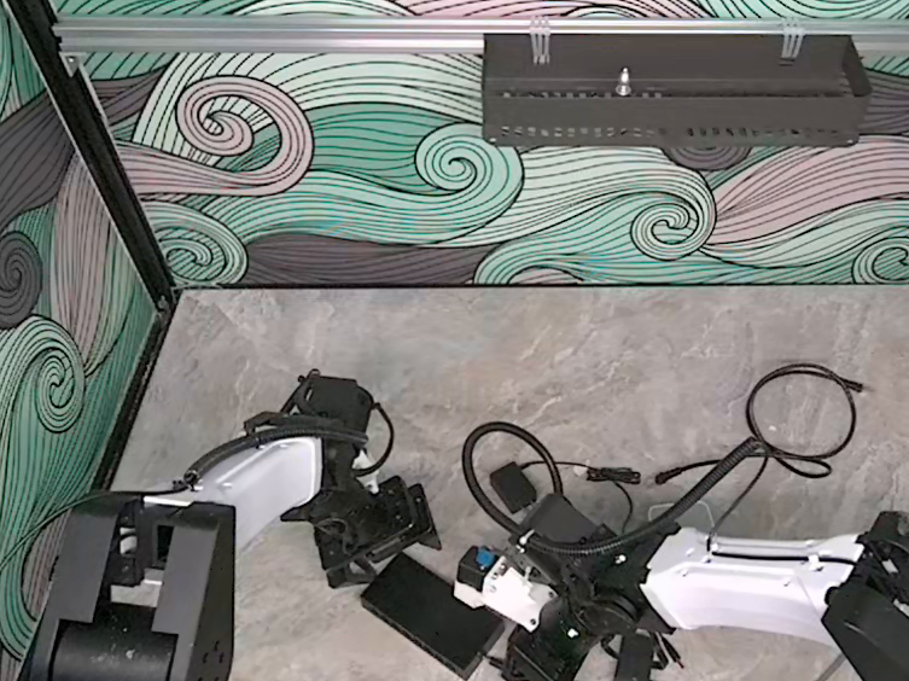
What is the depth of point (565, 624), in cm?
78.1
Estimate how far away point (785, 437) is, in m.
1.090
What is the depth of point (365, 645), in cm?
91.0
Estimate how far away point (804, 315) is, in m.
1.226
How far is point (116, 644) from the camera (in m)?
0.490
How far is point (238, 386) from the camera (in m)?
1.135
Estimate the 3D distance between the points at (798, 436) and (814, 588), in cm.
57.1
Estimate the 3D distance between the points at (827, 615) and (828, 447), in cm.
59.4
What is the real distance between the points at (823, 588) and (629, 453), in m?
0.544
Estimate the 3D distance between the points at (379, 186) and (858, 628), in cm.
88.0
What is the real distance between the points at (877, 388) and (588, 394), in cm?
37.5
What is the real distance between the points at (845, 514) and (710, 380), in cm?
24.1
